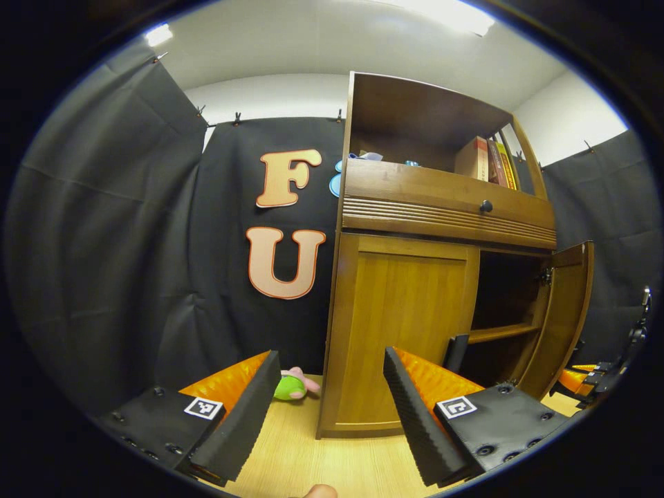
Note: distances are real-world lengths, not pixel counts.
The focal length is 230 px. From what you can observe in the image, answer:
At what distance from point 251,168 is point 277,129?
0.916 feet

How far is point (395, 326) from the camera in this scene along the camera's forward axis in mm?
360

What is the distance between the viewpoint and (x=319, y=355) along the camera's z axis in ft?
2.753

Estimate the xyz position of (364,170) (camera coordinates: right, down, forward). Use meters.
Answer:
(0.059, -0.164, 0.381)

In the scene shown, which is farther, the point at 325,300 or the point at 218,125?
the point at 218,125

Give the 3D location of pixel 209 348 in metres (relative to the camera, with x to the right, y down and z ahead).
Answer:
(-0.538, 0.499, 0.775)

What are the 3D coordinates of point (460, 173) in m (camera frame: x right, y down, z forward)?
(0.459, -0.307, 0.655)

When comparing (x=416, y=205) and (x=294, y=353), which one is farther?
(x=294, y=353)

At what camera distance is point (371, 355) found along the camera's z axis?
356mm

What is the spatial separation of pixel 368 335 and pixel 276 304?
575 millimetres

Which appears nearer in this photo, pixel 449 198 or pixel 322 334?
pixel 449 198

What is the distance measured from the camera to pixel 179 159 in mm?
700

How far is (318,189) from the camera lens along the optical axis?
86.5 cm

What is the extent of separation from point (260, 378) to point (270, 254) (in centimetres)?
77.6

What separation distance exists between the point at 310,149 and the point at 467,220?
77.6cm

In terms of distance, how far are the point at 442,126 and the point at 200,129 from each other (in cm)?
111.9

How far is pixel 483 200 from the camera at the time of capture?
371 millimetres

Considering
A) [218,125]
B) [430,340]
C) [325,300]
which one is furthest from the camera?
[218,125]

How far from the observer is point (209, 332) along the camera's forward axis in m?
0.792

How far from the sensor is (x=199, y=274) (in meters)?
0.792

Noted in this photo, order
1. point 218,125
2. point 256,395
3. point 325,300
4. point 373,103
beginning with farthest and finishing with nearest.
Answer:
point 218,125
point 325,300
point 373,103
point 256,395

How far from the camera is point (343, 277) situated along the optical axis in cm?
36.0

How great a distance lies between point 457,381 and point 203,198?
1.028 meters
